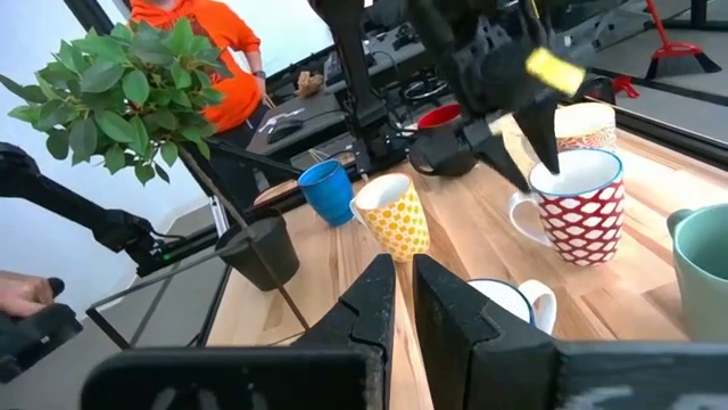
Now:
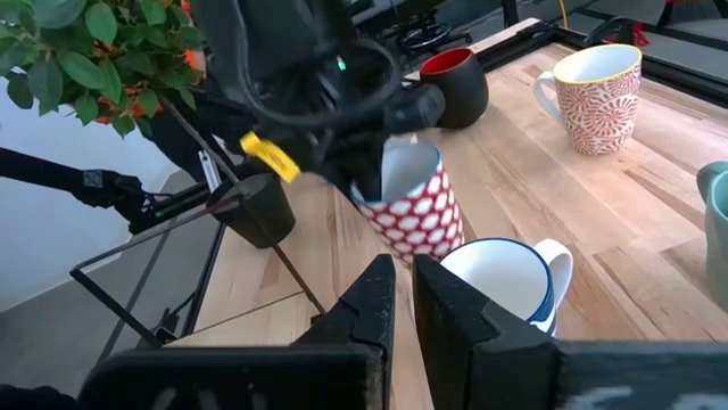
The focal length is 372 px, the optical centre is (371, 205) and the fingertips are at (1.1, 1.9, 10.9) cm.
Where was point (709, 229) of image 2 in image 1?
[677, 270]
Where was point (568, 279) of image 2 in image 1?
[552, 319]
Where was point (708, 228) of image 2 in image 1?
[676, 269]
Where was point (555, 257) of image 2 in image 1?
[538, 297]
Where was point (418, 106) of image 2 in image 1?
[417, 153]
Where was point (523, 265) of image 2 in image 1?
[508, 304]
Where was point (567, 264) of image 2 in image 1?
[550, 305]
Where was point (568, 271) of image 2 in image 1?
[551, 311]
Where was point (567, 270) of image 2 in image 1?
[550, 310]
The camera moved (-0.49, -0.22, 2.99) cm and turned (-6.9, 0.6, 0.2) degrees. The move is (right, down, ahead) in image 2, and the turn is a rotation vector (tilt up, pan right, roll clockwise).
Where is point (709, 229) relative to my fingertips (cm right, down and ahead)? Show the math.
Same point in image 1: (677, 270)
Lens distortion: small
Without the rotation = (677, 270) rotated by (6.9, -0.6, -0.2) degrees = (667, 223)
Disparity in x = 667 - 709 = -42 px
Pixels from centre = 667 - 371 = 296 px
Depth = (focal length × move right - pixels from centre × move ahead) / disparity = (372 × (-0.49) - 296 × 2.99) / (-42) = (-182.28 - 885.04) / (-42) = -1067.32 / (-42) = 25.4 cm
Right of the camera ≈ 23.3 cm
Down from the camera ≈ 1.6 cm
Offset = (right, down, depth) - fingertips = (23.3, 1.6, 25.4) - (1.1, 1.9, 10.9) = (22.2, -0.3, 14.5) cm
If I closed now, would that point be between the fingertips? no
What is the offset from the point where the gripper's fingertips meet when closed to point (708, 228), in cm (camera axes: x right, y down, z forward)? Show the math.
Same point in image 1: (676, 269)
Lens distortion: small
Without the rotation = (676, 269) rotated by (6.9, -0.6, -0.2) degrees = (666, 222)
Disparity in x = 666 - 708 = -42 px
Pixels from centre = 666 - 371 = 295 px
Depth = (focal length × move right - pixels from centre × move ahead) / disparity = (372 × (-0.49) - 295 × 2.99) / (-42) = (-182.28 - 882.05) / (-42) = -1064.33 / (-42) = 25.3 cm
Right of the camera ≈ 23.2 cm
Down from the camera ≈ 1.5 cm
Offset = (right, down, depth) - fingertips = (23.2, 1.5, 25.3) - (1.1, 1.9, 10.9) = (22.1, -0.4, 14.4) cm
If I closed now, would that point be between the fingertips? no
